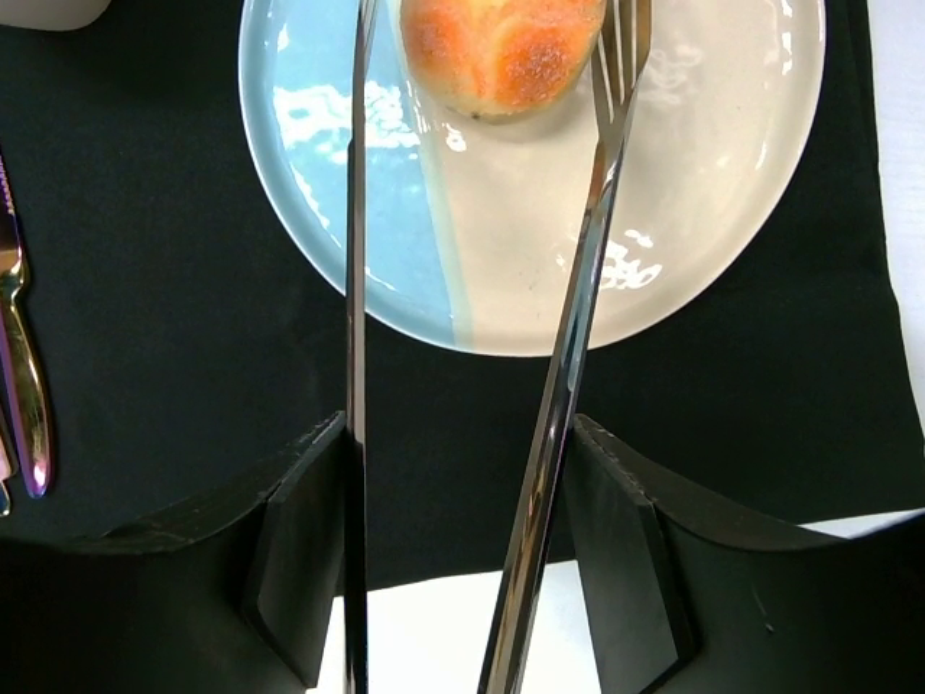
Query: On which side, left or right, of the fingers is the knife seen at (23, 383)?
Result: Left
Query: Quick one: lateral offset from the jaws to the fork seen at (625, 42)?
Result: 5.7 cm right
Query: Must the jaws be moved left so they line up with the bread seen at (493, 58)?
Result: No
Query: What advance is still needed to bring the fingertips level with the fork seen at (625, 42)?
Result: Around 12.5 cm
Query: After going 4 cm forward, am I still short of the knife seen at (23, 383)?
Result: Yes
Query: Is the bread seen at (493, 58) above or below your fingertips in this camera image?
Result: Above
